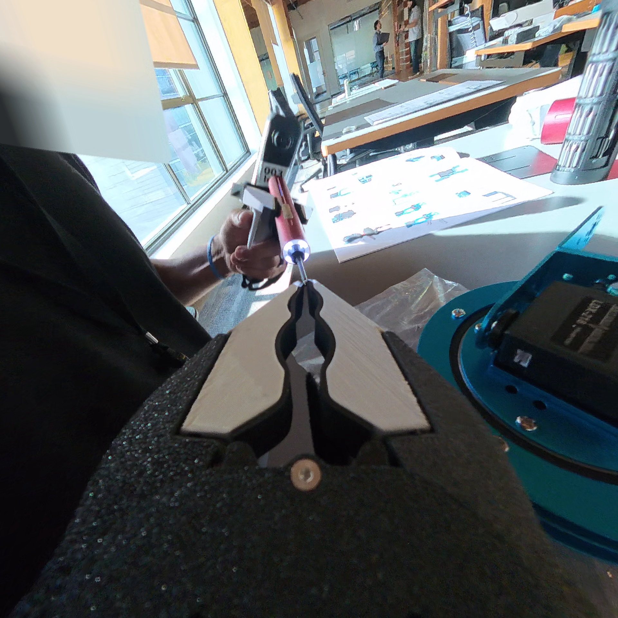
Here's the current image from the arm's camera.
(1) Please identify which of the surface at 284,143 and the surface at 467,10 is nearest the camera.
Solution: surface at 284,143
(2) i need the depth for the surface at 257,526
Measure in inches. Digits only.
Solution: 1.8
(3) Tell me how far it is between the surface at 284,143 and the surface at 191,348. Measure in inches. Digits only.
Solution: 10.9
